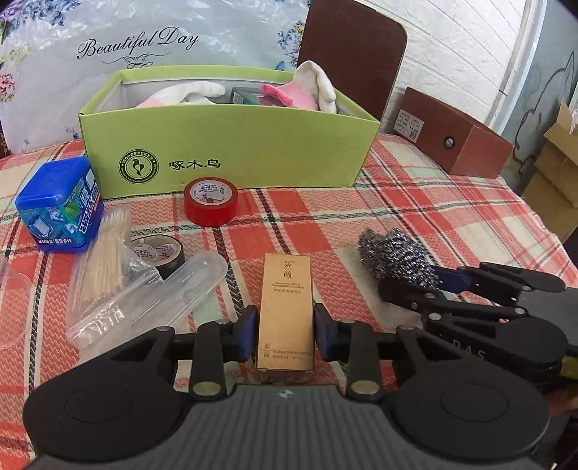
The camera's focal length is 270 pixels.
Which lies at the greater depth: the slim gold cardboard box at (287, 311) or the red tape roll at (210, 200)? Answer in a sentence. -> That would be the red tape roll.
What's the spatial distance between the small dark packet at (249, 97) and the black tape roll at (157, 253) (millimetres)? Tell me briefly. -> Best guess: 221 mm.
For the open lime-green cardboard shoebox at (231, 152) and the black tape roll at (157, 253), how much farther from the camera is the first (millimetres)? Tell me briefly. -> 56 mm.
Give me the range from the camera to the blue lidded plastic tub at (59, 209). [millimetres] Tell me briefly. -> 130 mm, roughly.
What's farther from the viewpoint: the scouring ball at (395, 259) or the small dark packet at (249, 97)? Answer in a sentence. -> The small dark packet is farther.
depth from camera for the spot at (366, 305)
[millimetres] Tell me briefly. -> Maybe 193 mm.
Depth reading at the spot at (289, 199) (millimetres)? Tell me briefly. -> Around 265 mm.
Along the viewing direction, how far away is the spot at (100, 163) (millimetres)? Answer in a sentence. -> The spot at (100, 163) sits about 179 mm away.
